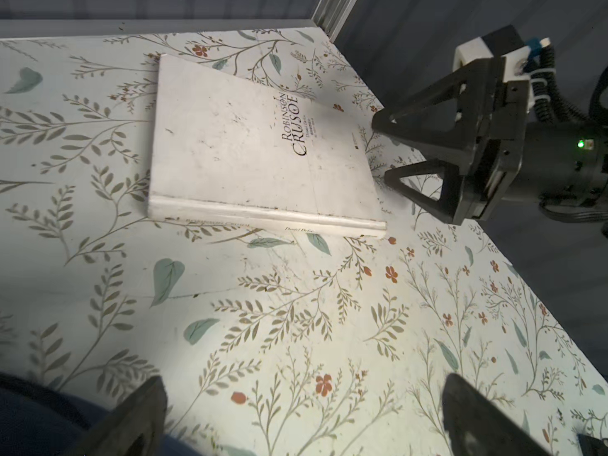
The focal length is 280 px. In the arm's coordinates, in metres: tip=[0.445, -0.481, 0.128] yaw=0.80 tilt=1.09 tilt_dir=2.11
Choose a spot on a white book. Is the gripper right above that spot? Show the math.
White book: at (259, 155)
Spot straight below the gripper: (223, 406)
Error right in the image ≈ 0.000 m
Error up in the image ≈ 0.180 m
Image right, in the arm's axes = (cos(yaw), sin(yaw)) = (cos(0.80), sin(0.80)) = (0.697, 0.717)
Image up, in the arm's axes = (-sin(yaw), cos(yaw)) = (-0.717, 0.697)
Move = error right * image right + error up * image up = 0.000 * (0.697, 0.717) + 0.180 * (-0.717, 0.697) = (-0.129, 0.125) m
Goal = tip + move = (0.445, -0.481) + (-0.129, 0.125) = (0.316, -0.356) m
Length of the move = sqrt((-0.129)^2 + 0.125^2) = 0.180 m
Lined up (within 0.02 m)? 0.180 >= 0.02, so no
